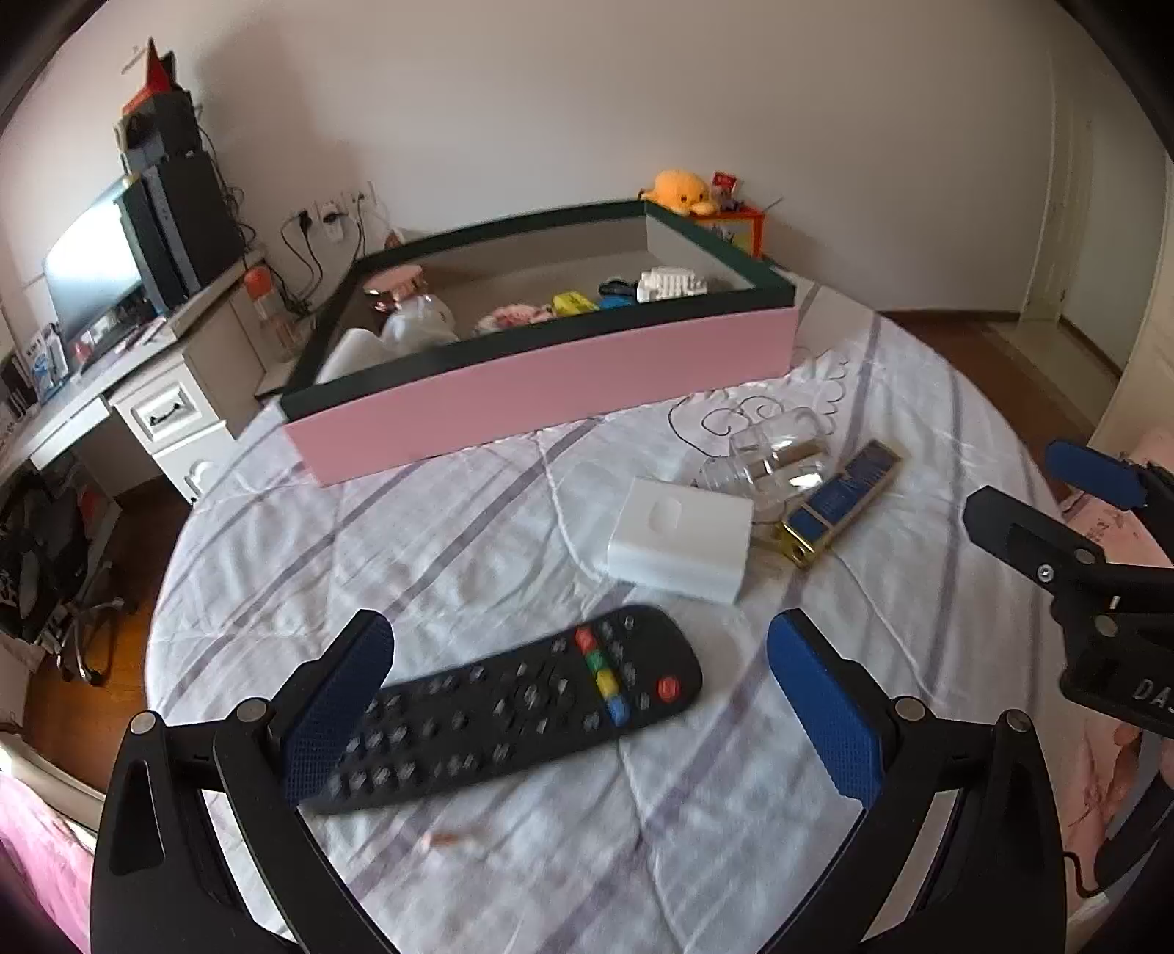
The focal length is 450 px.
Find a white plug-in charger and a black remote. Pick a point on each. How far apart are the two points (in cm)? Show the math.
White plug-in charger: pixel (679, 538), depth ≈ 15.4 cm
Black remote: pixel (572, 690), depth ≈ 12.9 cm
Difference in the image plane ≈ 5.8 cm
Depth difference = 15.4 − 12.9 = 2.5 cm
Distance = √(difference in the image plane² + depth difference²) = √(5.8² + 2.5²) = 6.3 cm
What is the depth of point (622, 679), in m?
0.131
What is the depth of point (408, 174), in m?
0.936
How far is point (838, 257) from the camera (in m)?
1.349
